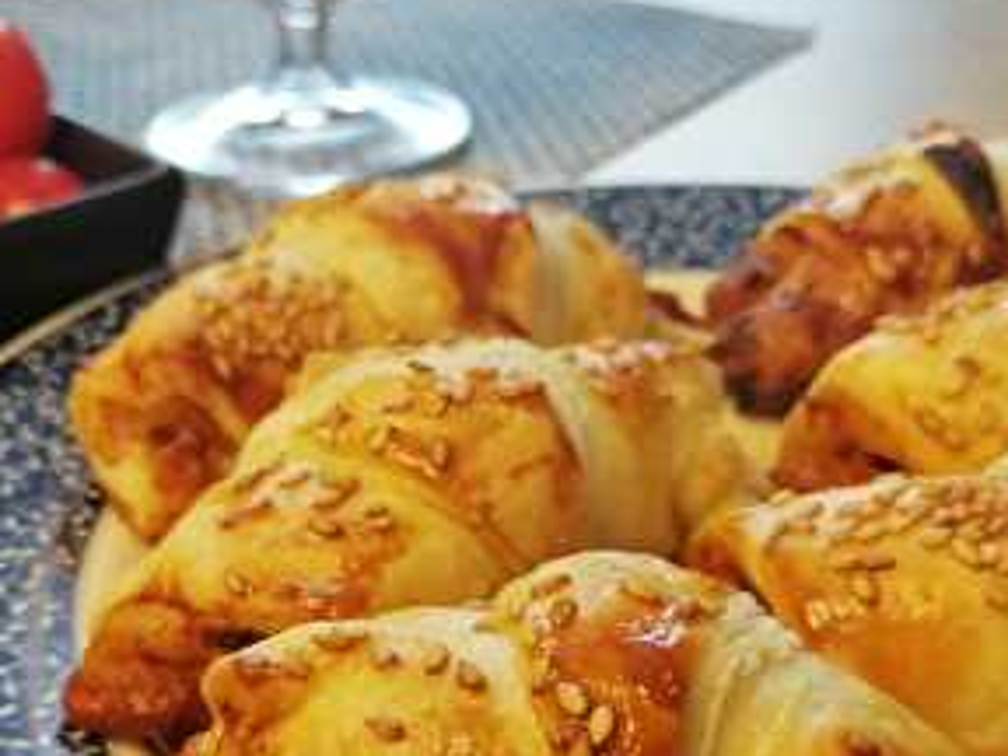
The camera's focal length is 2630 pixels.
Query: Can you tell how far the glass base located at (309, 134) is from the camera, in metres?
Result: about 0.528 metres
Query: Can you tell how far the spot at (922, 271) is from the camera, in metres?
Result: about 0.409 metres
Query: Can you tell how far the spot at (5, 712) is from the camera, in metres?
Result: about 0.351 metres
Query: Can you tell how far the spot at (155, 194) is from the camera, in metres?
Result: about 0.439 metres
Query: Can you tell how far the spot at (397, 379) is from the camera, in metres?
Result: about 0.355 metres
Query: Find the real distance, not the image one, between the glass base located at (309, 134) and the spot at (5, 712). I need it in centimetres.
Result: about 21.1 centimetres
